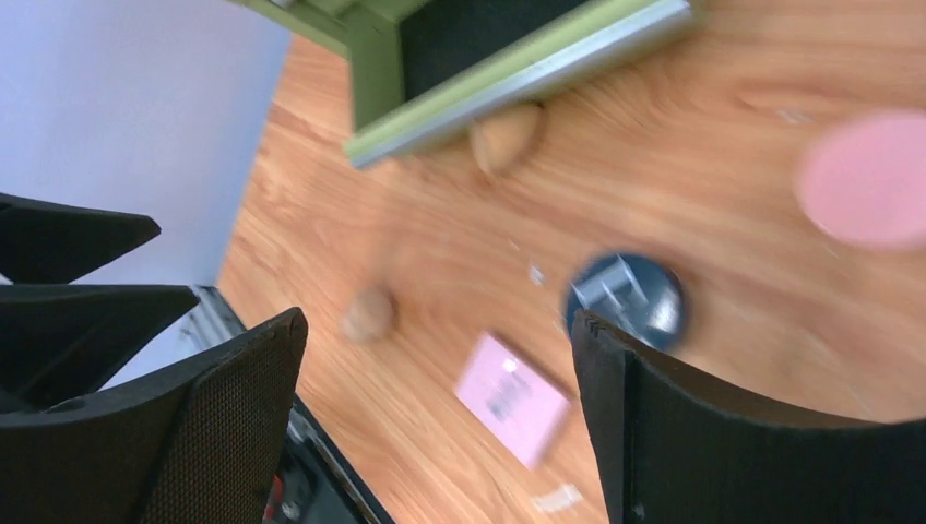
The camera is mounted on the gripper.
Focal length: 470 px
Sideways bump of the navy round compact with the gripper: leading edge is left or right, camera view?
right
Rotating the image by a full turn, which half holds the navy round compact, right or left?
right
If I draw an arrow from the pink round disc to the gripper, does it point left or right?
left
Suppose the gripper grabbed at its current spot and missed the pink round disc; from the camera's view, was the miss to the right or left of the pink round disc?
left
